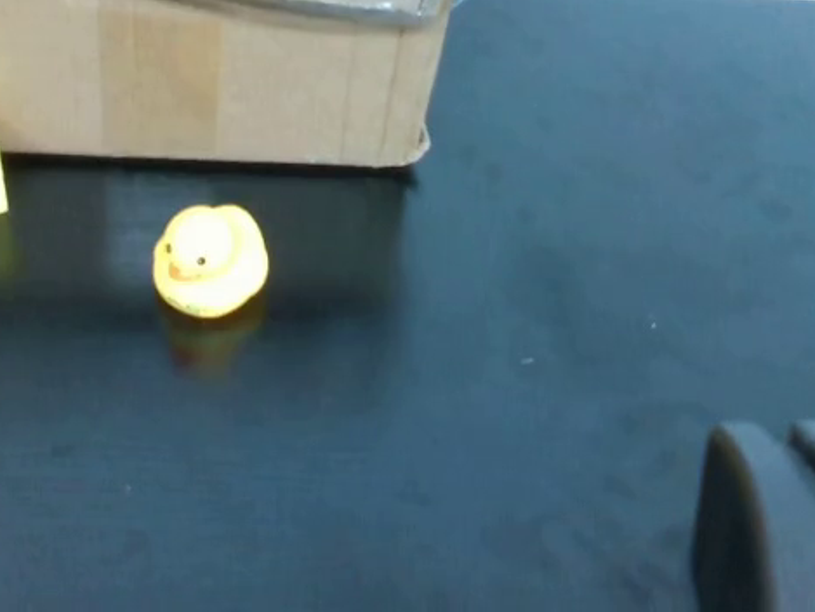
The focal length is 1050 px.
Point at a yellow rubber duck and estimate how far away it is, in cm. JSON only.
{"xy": [211, 251], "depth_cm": 41.3}
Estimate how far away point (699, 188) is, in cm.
54.5
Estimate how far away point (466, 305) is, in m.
0.459
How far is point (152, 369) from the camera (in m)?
0.408
